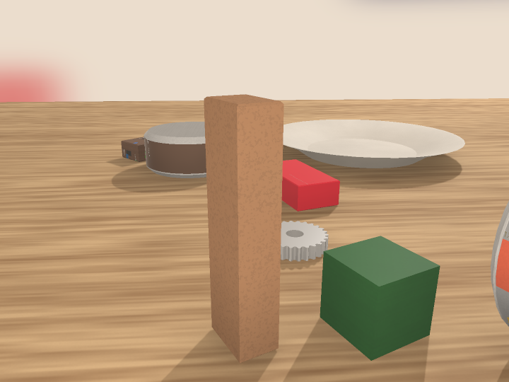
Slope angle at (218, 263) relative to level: 90°
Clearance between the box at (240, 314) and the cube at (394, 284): 26 millimeters
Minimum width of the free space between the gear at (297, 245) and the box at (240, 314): 54 millimeters
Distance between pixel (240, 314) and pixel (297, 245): 87 millimeters
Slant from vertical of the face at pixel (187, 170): 1°
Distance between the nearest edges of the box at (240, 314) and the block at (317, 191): 124 millimeters
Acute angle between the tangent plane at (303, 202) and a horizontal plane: 90°
